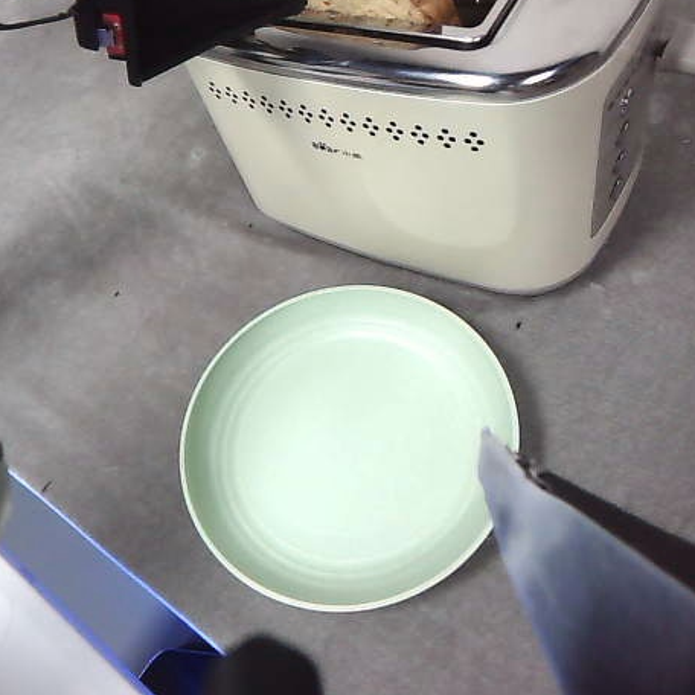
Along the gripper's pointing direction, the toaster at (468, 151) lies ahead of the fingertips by 0.22 metres.
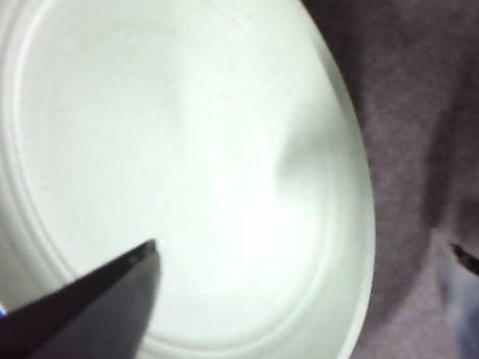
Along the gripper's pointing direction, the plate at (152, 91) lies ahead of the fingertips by 0.05 metres.
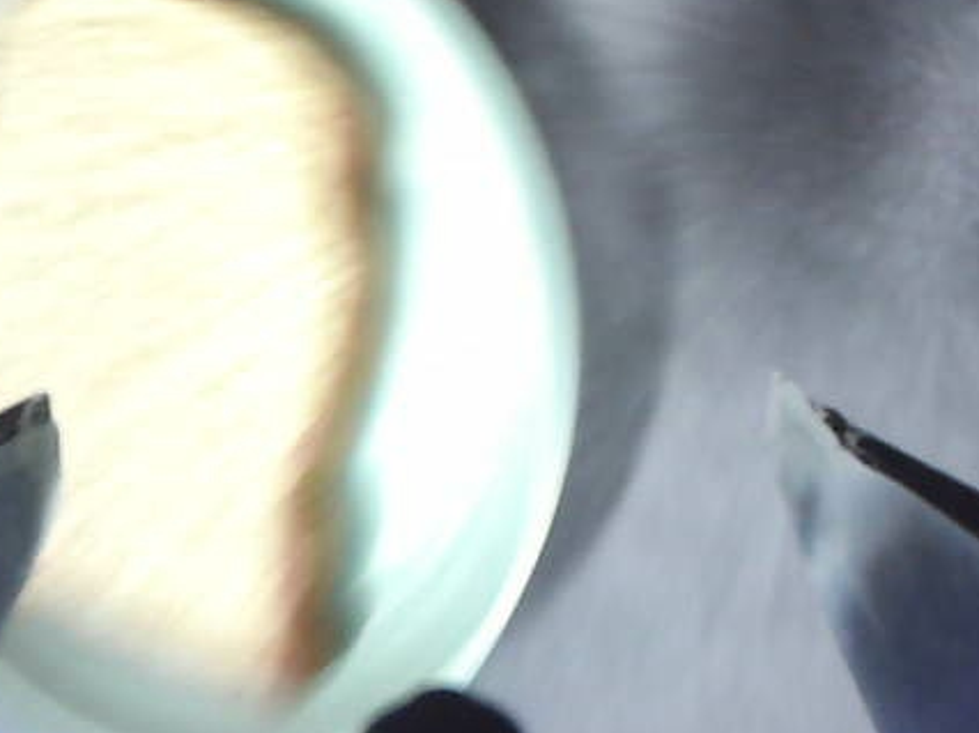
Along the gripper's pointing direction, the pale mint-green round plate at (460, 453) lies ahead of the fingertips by 0.07 metres.
